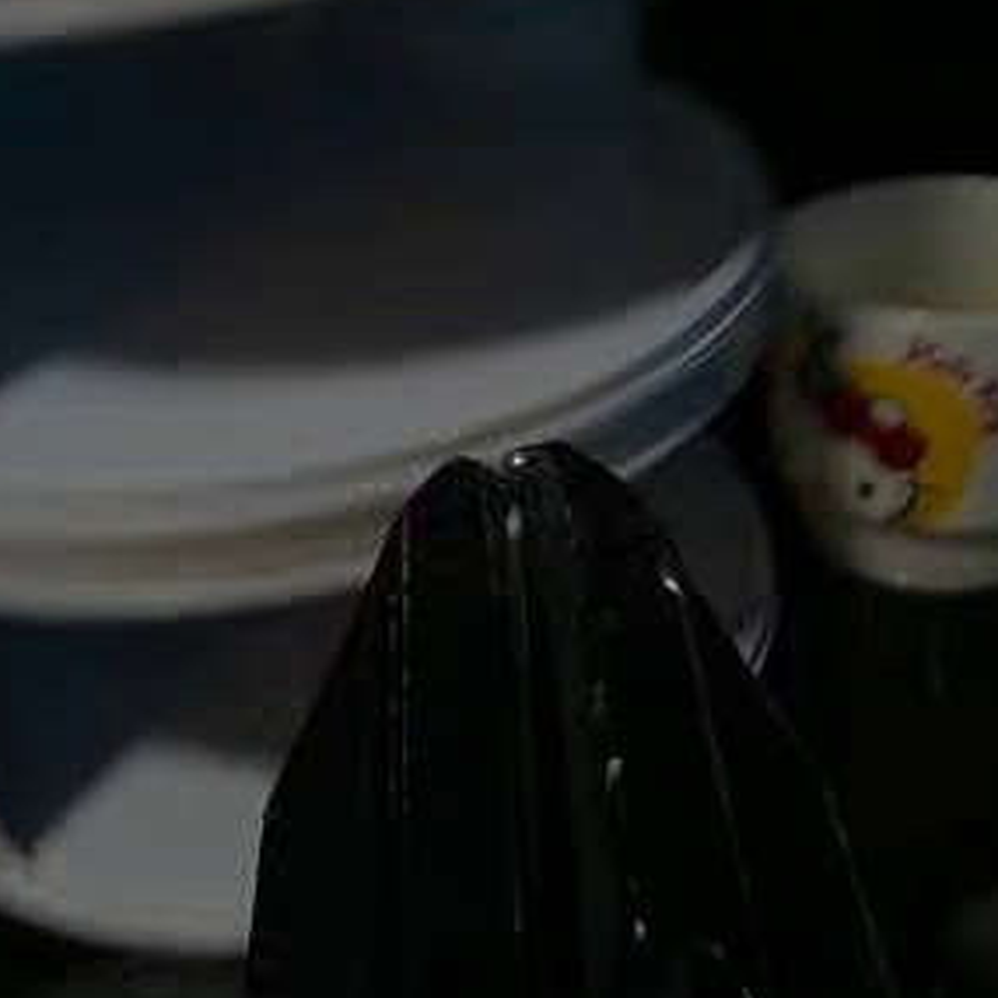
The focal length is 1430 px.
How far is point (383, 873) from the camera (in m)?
0.069
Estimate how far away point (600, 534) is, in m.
0.090
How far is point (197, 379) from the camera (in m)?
0.287
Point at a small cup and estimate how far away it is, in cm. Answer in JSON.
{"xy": [968, 456], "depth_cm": 36.3}
